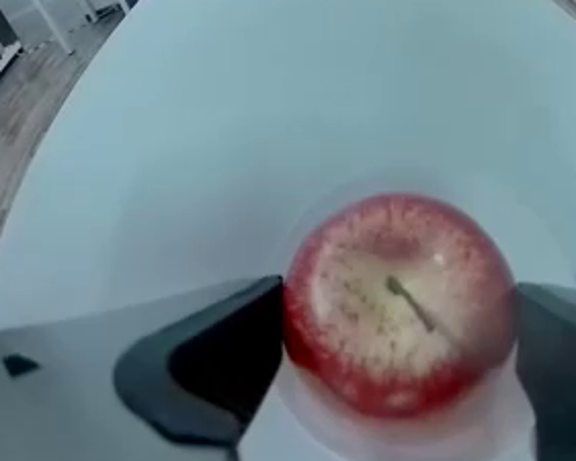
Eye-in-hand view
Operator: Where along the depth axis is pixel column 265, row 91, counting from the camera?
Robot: Approximately 0.254 metres.
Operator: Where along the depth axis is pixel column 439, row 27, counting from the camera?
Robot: Approximately 0.232 metres.
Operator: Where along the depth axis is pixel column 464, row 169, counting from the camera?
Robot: Approximately 0.173 metres.
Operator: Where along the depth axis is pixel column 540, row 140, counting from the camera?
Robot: Approximately 0.159 metres.
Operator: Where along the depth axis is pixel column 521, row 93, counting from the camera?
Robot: Approximately 0.177 metres.
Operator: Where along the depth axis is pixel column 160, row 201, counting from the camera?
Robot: Approximately 0.235 metres.
